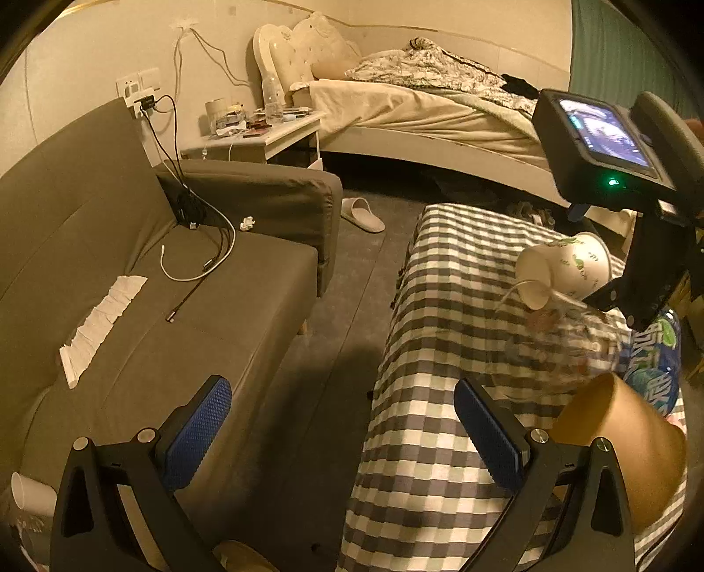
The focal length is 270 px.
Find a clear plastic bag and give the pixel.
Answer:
[563,343]

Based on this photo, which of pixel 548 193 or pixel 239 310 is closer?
pixel 239 310

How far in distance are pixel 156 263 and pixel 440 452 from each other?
0.69 meters

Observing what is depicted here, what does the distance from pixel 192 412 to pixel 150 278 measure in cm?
59.7

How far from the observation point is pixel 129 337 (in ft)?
1.35

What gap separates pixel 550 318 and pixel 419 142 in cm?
108.7

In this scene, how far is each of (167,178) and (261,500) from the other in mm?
860

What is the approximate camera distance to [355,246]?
1.04 m

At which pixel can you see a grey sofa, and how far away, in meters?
[154, 286], 0.498 meters

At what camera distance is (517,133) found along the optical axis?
799mm

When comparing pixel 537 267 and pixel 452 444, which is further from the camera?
pixel 537 267

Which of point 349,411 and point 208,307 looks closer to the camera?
point 208,307

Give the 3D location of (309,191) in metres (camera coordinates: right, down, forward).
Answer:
(-0.066, -0.224, 0.522)

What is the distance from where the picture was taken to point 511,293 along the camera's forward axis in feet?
0.66

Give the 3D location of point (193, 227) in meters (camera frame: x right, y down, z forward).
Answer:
(-0.401, -0.198, 0.633)

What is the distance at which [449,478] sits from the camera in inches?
4.64

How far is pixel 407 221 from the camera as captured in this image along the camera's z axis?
116.2 centimetres

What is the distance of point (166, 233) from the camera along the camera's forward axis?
0.63 meters

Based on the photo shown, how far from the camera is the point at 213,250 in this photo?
22.40 inches

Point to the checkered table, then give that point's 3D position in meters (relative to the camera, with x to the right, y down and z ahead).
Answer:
[440,308], at (0.074, 0.006, 0.194)

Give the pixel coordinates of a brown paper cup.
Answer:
[625,445]
